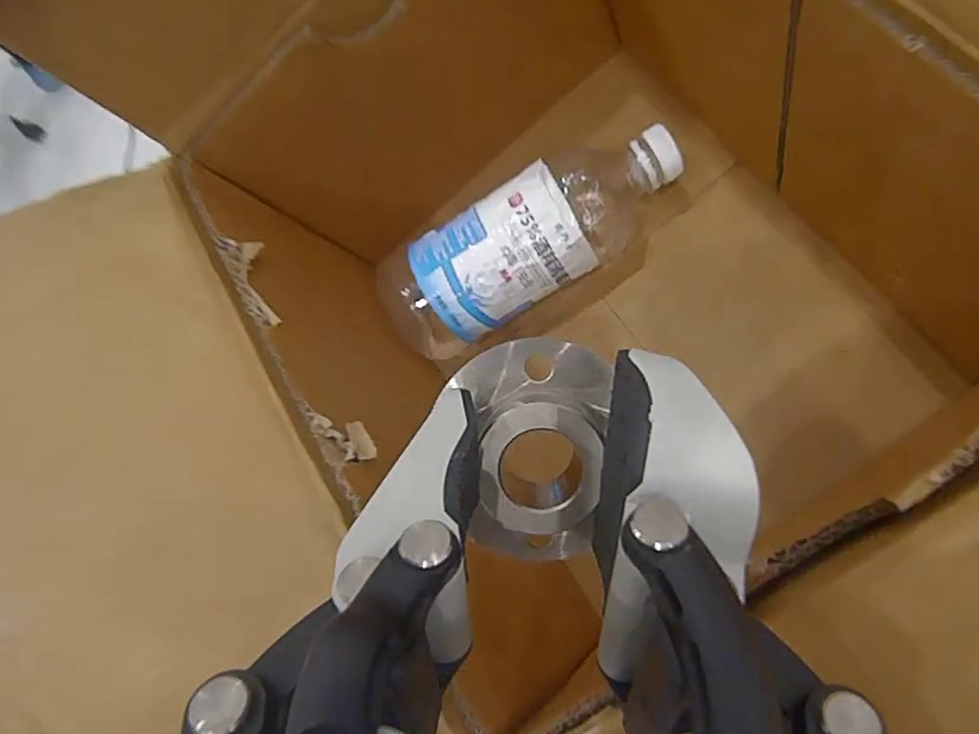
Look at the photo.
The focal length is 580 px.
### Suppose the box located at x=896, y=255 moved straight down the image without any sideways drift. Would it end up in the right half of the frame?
Yes.

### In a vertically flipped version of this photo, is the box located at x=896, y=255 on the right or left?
Right.

